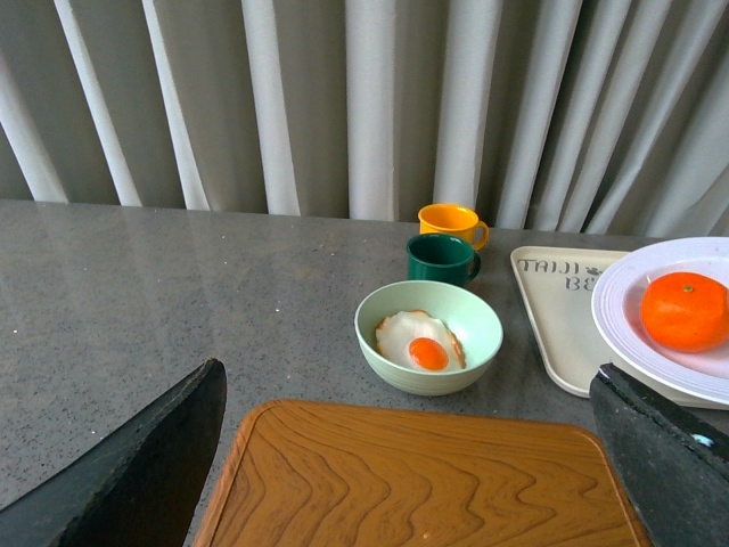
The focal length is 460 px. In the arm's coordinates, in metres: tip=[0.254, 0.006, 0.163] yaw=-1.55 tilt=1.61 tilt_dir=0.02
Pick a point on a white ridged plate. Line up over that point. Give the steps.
White ridged plate: pixel (699, 375)
Where the gripper would land: below the image
Error right in the image ~ 0.289 m
Error up in the image ~ 0.225 m
Image right, in the arm's axes = (cos(yaw), sin(yaw)) = (cos(-1.55), sin(-1.55)) = (0.021, -1.000)
Image up, in the arm's axes = (-sin(yaw), cos(yaw)) = (1.000, 0.021)
Move = error right * image right + error up * image up = 0.289 * (0.021, -1.000) + 0.225 * (1.000, 0.021) = (0.231, -0.284) m
Target = tip + move = (0.254, 0.006) + (0.231, -0.284) = (0.485, -0.278) m
Length of the move = sqrt(0.231**2 + (-0.284)**2) = 0.366 m
Lined up already (within 0.02 m)? 0.366 >= 0.02, so no
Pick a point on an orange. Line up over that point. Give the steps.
Orange: pixel (685, 307)
Where the gripper would land: below the image
Error right in the image ~ 0.292 m
Error up in the image ~ 0.274 m
Image right, in the arm's axes = (cos(yaw), sin(yaw)) = (cos(-1.55), sin(-1.55)) = (0.021, -1.000)
Image up, in the arm's axes = (-sin(yaw), cos(yaw)) = (1.000, 0.021)
Move = error right * image right + error up * image up = 0.292 * (0.021, -1.000) + 0.274 * (1.000, 0.021) = (0.280, -0.286) m
Target = tip + move = (0.254, 0.006) + (0.280, -0.286) = (0.534, -0.280) m
Length of the move = sqrt(0.280**2 + (-0.286)**2) = 0.400 m
Lined up already (within 0.02 m)? 0.400 >= 0.02, so no
